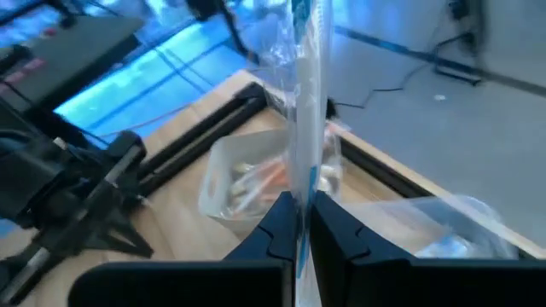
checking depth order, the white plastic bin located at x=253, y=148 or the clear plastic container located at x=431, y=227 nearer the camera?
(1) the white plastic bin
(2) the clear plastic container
(2)
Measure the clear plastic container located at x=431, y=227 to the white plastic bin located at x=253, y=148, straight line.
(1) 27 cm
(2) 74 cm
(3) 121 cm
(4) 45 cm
(1)
